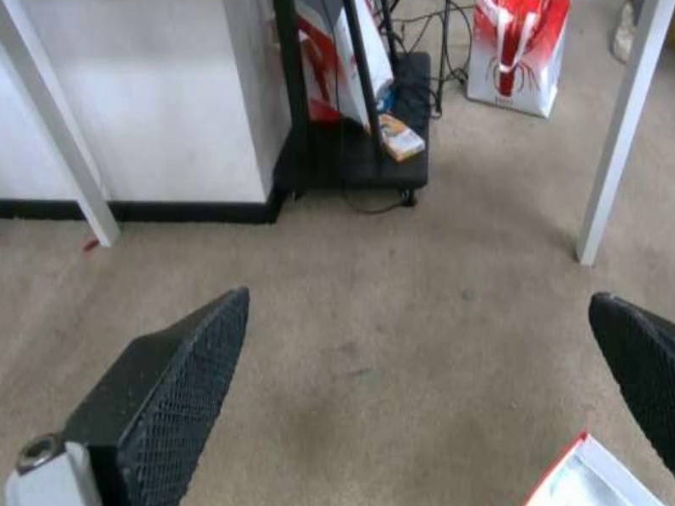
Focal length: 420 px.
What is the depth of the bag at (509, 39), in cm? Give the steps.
Actual size ≈ 28.2 cm
Endpoints: (472, 34), (562, 48)
Size in the image = √((562 - 472)² + (48 - 34)²) = 91 px
Distance = focal length · actual size / size in the image = 420 · 28.2 / 91 = 130.2 cm
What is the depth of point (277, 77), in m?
1.130
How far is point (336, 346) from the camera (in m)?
0.854
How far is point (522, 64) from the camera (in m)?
1.320
